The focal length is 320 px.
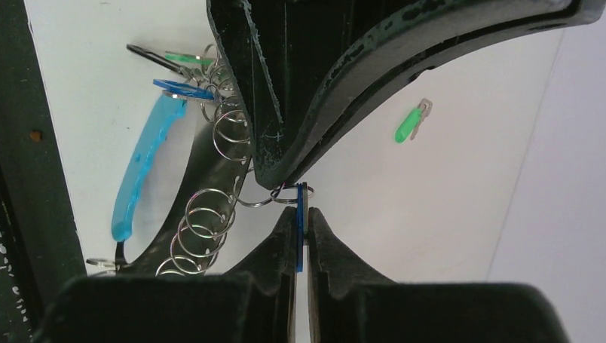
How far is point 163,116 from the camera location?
24.3 cm

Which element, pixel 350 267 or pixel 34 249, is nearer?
pixel 350 267

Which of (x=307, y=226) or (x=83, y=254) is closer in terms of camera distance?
(x=307, y=226)

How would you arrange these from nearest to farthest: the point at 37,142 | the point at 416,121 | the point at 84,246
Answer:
the point at 37,142, the point at 84,246, the point at 416,121

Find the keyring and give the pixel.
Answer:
[280, 196]

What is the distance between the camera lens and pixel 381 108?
0.364 meters

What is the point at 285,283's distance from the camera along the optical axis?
69 mm

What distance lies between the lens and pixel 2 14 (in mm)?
191

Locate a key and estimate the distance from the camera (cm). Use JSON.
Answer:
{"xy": [298, 243], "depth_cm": 10.0}

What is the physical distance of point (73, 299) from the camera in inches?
1.27

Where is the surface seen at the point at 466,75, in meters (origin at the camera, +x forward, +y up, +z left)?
(0.427, 0.128, -0.217)

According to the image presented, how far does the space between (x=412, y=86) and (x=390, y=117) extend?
0.047 meters

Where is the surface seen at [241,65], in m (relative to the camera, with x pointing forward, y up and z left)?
(0.124, 0.040, 0.024)

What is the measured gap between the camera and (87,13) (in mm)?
203

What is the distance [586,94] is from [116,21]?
65.1cm

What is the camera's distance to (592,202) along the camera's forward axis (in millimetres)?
525

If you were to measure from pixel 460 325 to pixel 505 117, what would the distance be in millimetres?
587

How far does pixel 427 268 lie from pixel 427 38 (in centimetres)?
54.5

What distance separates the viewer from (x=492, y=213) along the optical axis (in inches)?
23.96
